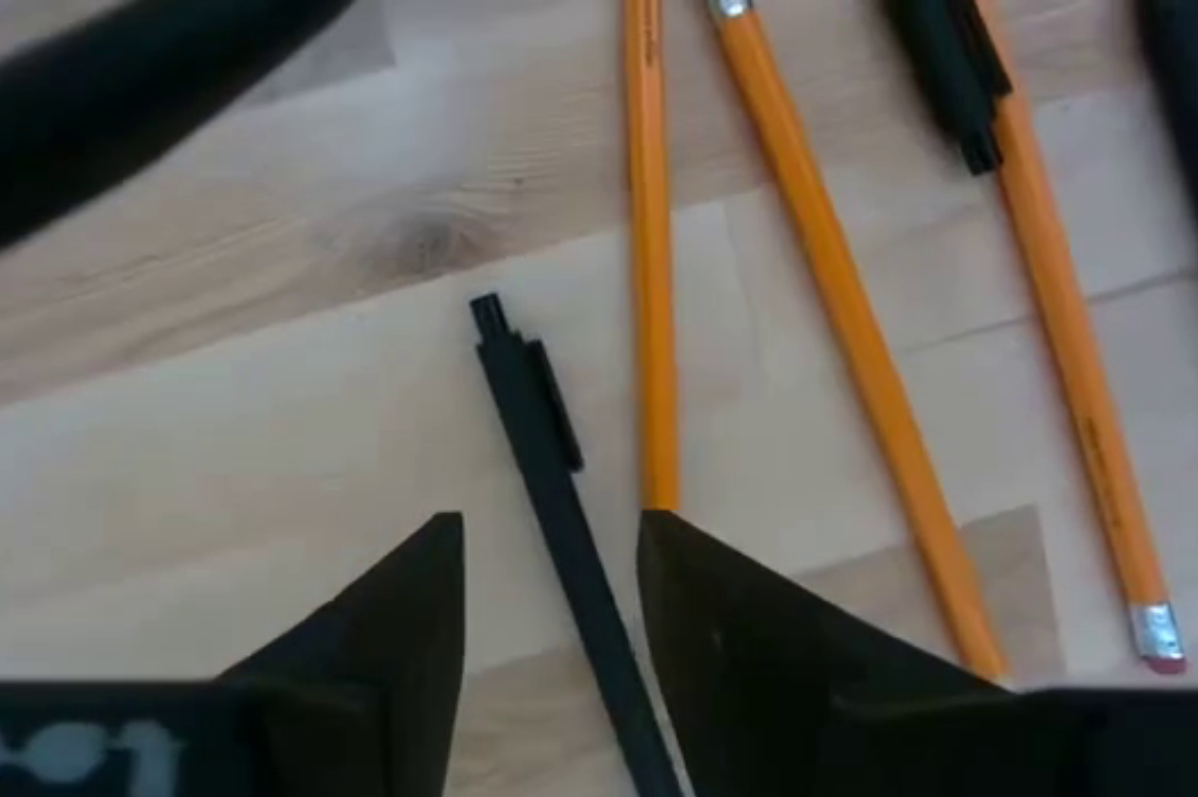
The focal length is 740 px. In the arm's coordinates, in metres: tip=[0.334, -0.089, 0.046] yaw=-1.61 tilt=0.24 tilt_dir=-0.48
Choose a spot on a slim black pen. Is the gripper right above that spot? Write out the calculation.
Slim black pen: pixel (556, 502)
Where the gripper would land: (514, 472)
Gap right in the image ≈ 0.009 m
Gap up in the image ≈ -0.007 m
Image right, in the arm's axes = (cos(yaw), sin(yaw)) = (cos(-1.61), sin(-1.61)) = (-0.039, -0.999)
Image up, in the arm's axes = (-sin(yaw), cos(yaw)) = (0.999, -0.039)
Move = gap right * image right + gap up * image up = 0.009 * (-0.039, -0.999) + (-0.007) * (0.999, -0.039) = (-0.007, -0.009) m
Goal = tip + move = (0.334, -0.089) + (-0.007, -0.009) = (0.327, -0.098) m
Distance to move = sqrt((-0.007)^2 + (-0.009)^2) = 0.011 m
Lined up (within 0.02 m)? 0.011 < 0.02, so yes
